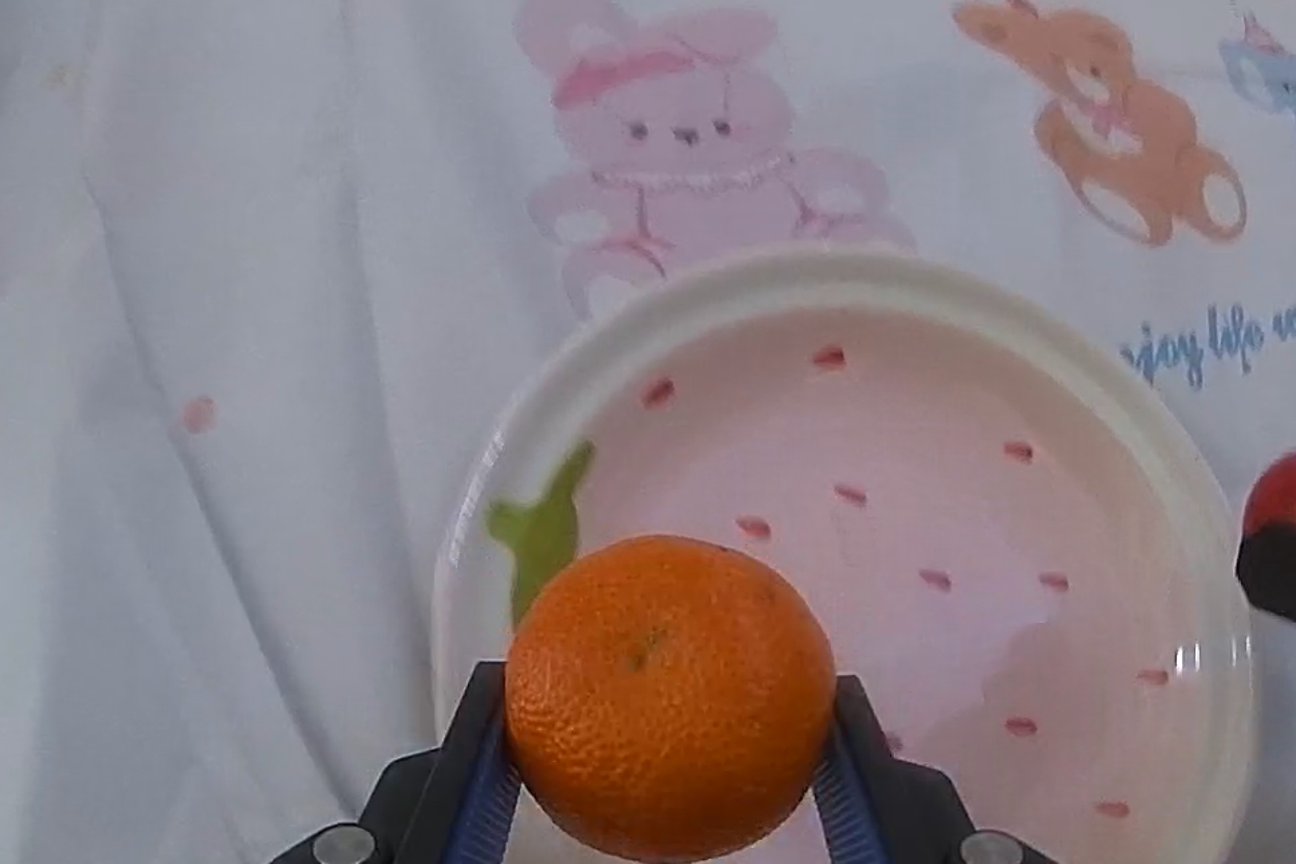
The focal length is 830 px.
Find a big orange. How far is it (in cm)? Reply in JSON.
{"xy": [670, 681], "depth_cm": 9.5}
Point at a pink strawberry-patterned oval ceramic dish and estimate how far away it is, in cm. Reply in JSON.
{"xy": [1005, 536], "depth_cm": 20.4}
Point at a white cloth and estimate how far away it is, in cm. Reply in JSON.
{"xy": [134, 276], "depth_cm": 19.8}
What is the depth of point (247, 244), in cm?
20.7
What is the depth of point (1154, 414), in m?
0.20
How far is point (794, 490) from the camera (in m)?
0.20
